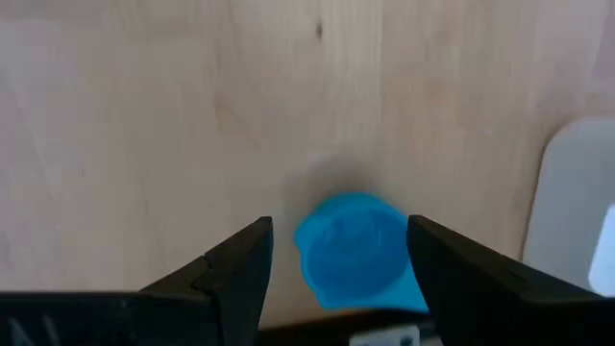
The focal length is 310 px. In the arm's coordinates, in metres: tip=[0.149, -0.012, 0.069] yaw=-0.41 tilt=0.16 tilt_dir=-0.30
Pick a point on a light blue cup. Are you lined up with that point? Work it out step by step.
Light blue cup: pixel (351, 234)
Spot straight below the gripper: (306, 161)
Error right in the image ≈ 0.029 m
Error up in the image ≈ -0.049 m
Image right, in the arm's axes = (cos(yaw), sin(yaw)) = (cos(-0.41), sin(-0.41)) = (0.917, -0.399)
Image up, in the arm's axes = (-sin(yaw), cos(yaw)) = (0.399, 0.917)
Move = error right · image right + error up · image up = 0.029 · (0.917, -0.399) + (-0.049) · (0.399, 0.917) = (0.007, -0.057) m
Goal = tip + move = (0.149, -0.012) + (0.007, -0.057) = (0.156, -0.069) m
Length of the move = √(0.007² + (-0.057)²) = 0.057 m
Lined up (within 0.02 m)? 0.057 ≥ 0.02, so no
